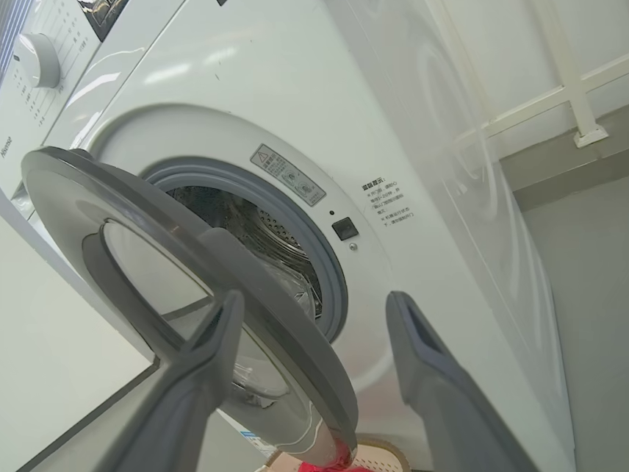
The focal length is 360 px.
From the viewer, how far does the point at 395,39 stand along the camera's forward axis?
1.181ft

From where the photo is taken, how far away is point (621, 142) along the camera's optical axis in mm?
862

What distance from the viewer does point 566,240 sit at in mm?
816

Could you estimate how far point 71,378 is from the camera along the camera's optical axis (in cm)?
150.7

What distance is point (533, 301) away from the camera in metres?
0.520

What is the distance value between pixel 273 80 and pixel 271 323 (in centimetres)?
19.3

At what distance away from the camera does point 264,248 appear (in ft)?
1.547

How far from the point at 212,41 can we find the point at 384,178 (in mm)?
182

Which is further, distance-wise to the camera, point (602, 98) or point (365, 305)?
point (602, 98)

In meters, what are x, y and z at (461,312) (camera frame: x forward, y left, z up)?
(0.356, -0.143, -0.075)

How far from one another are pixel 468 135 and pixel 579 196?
59.7cm

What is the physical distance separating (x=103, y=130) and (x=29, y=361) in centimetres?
154.2

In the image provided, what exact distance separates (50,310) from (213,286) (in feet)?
5.472

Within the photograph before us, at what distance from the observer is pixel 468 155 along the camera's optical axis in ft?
1.519

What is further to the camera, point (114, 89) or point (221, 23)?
point (114, 89)

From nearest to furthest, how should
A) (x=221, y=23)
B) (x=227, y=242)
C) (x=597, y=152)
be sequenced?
1. (x=227, y=242)
2. (x=221, y=23)
3. (x=597, y=152)

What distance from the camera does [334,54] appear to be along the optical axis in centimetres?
26.8

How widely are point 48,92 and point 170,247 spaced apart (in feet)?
1.063

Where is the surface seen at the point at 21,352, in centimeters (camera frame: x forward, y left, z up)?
(141.2, 121.0, -48.2)

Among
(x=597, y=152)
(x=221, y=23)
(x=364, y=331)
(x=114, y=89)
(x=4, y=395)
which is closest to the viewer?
(x=221, y=23)

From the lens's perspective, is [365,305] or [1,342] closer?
[365,305]

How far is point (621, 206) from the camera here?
2.631 ft

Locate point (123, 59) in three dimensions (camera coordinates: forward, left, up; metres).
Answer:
(0.338, 0.182, 0.169)
